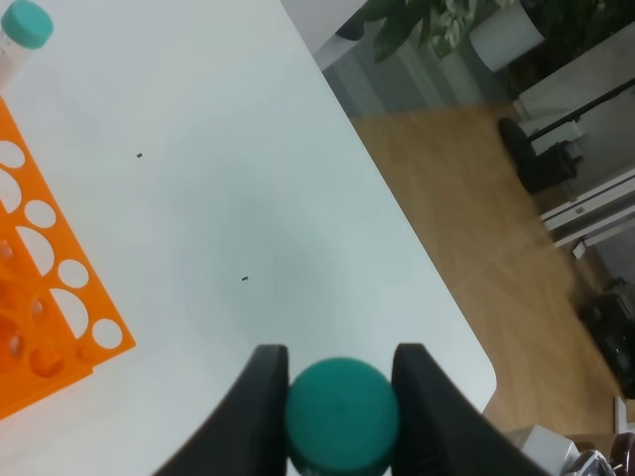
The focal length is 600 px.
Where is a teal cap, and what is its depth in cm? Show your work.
Pixel: (341, 414)
Edge pixels: (286, 416), (399, 416)
Apparent size = 399 − 286 = 113 px
Physical size ≈ 2.0 cm
Distance = focal length × physical size ÷ apparent size = 600 × 2.0 ÷ 113 = 10.6 cm
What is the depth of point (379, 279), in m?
0.637
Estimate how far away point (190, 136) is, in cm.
51.4
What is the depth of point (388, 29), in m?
1.635
